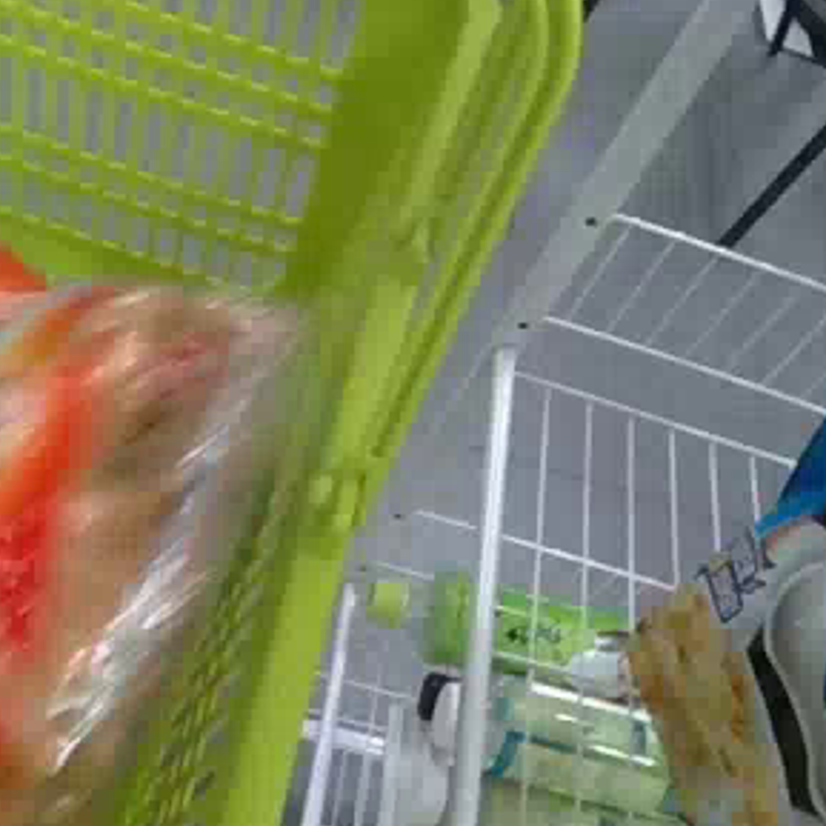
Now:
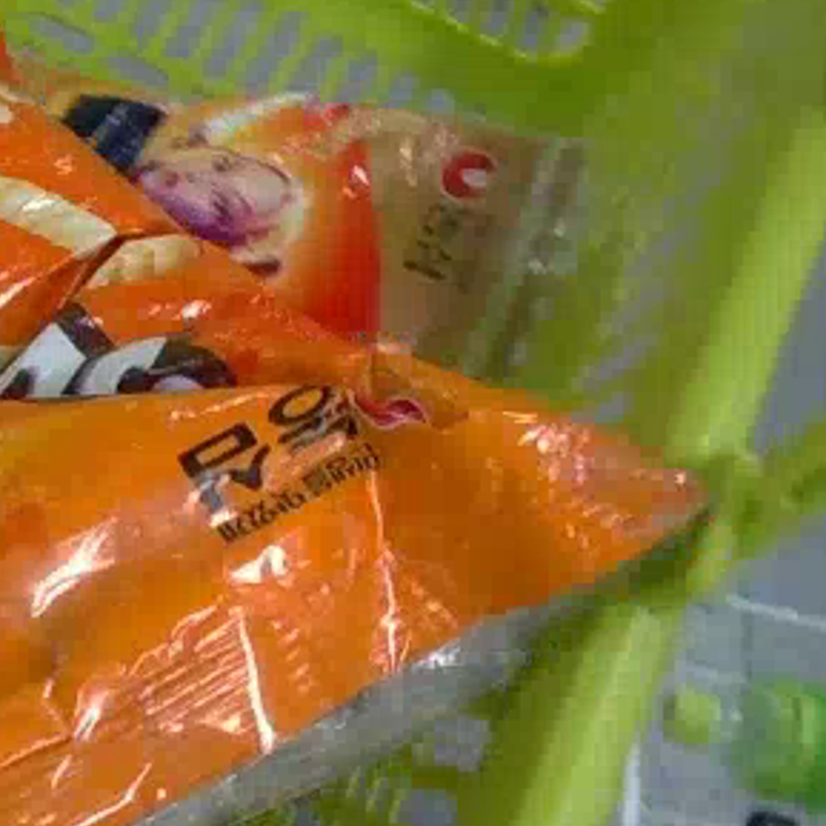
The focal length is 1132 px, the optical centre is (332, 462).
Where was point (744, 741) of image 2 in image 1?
[427, 620]
